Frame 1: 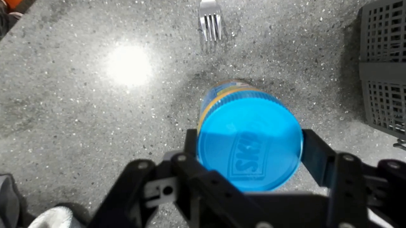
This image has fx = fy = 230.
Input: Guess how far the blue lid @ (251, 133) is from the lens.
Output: 15.3 cm
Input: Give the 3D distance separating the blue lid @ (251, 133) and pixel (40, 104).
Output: 26.4 cm
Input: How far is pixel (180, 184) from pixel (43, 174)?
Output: 27.5 cm
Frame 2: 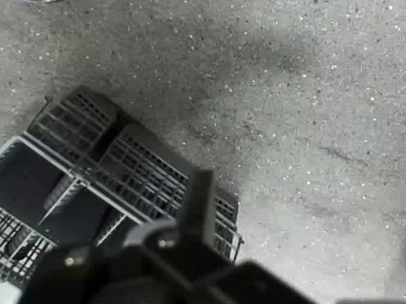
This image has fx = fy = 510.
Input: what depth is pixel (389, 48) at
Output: 43.7 cm
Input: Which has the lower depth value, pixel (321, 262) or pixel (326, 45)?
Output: Pixel (326, 45)
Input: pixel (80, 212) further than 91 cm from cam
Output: No
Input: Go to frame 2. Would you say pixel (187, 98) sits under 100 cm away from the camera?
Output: Yes
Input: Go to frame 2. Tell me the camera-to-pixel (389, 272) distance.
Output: 56.6 cm
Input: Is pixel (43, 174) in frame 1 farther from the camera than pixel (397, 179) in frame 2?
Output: No
